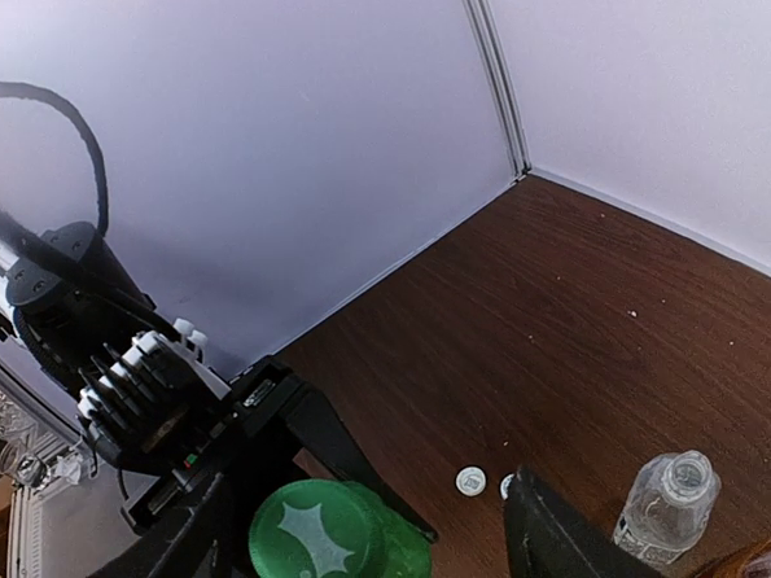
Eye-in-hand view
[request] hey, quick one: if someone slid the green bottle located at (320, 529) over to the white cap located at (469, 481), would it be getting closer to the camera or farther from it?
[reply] Farther
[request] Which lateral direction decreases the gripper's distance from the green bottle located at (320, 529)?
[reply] Left
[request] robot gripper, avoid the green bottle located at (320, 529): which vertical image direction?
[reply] Up
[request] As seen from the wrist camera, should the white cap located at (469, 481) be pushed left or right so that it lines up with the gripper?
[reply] Left
